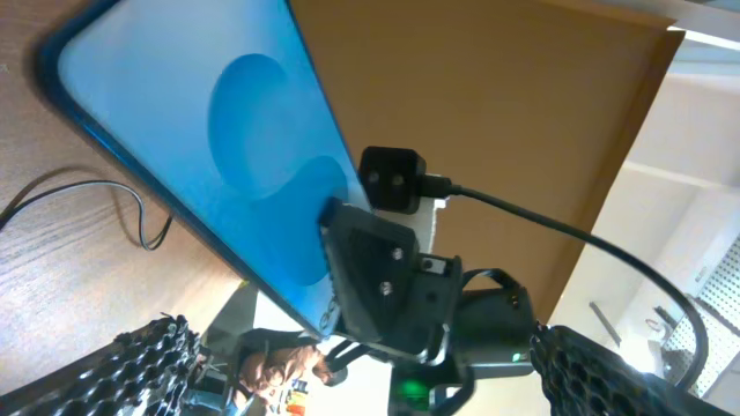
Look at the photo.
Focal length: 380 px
Operator: Length of the straight line joining point 695,244 and point 456,102, in m? Tell me briefly.
Robot: The real-world distance between point 695,244 and point 456,102 is approximately 2.15 metres.
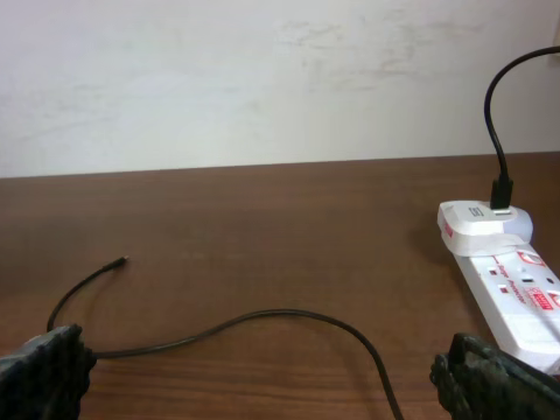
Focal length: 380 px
Operator: Length of the straight line joining point 418,119 and point 478,116, in m? Tell me briefly.
Robot: The real-world distance between point 418,119 and point 478,116 is approximately 0.09 metres.
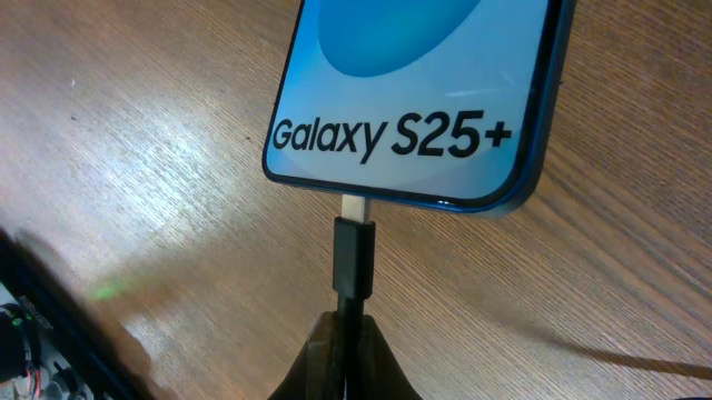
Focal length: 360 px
Operator: Length of the straight line joining point 224,106 and point 587,189, in m? Tell me briefly.
Robot: The real-world distance between point 224,106 and point 587,189 is approximately 0.23 metres.
